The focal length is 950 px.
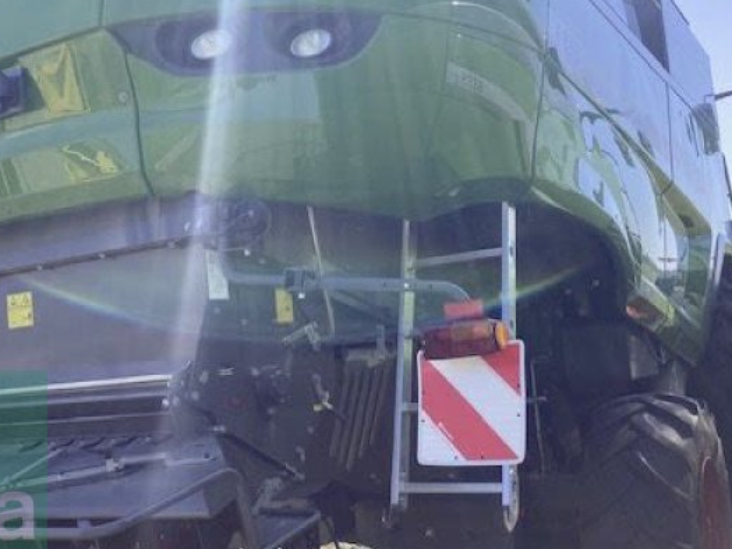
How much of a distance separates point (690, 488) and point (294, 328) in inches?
56.0

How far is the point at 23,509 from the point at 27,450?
1.42 ft

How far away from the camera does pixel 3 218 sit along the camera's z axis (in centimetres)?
318

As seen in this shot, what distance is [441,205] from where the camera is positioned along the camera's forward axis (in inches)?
121

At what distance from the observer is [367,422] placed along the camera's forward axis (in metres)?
3.17

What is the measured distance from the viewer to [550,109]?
3.14 metres

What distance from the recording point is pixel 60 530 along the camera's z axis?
226cm

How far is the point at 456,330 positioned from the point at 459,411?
0.24 metres

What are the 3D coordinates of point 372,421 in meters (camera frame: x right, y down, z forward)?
(0.02, 0.49, 3.18)

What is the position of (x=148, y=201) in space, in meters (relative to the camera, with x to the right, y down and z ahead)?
(-0.68, -0.23, 2.96)

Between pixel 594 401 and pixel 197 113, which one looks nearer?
pixel 197 113

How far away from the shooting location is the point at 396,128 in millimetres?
2874

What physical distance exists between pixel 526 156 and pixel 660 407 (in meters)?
1.16

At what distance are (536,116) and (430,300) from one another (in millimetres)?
701

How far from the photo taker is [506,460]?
2770mm

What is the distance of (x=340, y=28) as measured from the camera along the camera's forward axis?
2815mm

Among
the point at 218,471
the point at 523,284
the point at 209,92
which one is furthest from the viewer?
the point at 523,284

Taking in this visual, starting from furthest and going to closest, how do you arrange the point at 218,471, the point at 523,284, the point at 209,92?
the point at 523,284
the point at 209,92
the point at 218,471

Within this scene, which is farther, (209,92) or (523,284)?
(523,284)

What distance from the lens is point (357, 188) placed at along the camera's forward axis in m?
2.97

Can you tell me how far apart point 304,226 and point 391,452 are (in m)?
0.81

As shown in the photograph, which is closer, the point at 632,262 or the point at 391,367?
the point at 391,367

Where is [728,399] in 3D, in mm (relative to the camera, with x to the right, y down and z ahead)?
(2102, 727, 5735)
